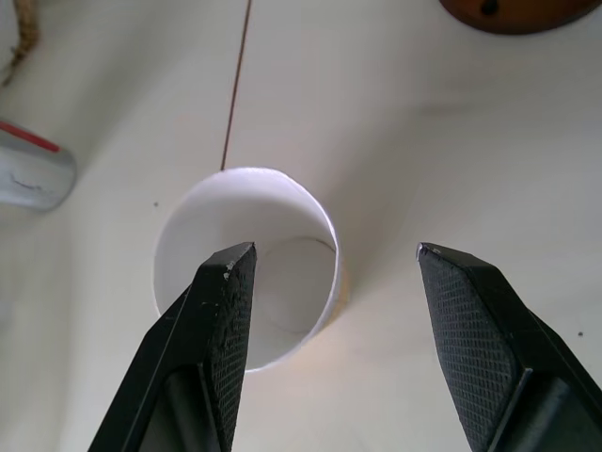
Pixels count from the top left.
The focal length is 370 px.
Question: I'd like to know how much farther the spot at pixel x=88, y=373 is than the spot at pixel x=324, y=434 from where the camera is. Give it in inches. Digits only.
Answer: 1.7

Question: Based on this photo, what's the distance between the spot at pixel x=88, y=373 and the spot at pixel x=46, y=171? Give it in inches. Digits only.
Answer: 5.3

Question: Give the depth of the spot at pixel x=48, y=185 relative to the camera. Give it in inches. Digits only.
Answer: 9.6

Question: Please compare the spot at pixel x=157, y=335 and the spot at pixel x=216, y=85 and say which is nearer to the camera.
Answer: spot at pixel x=157, y=335

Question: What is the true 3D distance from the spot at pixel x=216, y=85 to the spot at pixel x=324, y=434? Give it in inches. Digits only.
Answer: 8.7

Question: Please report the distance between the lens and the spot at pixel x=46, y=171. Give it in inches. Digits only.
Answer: 9.5

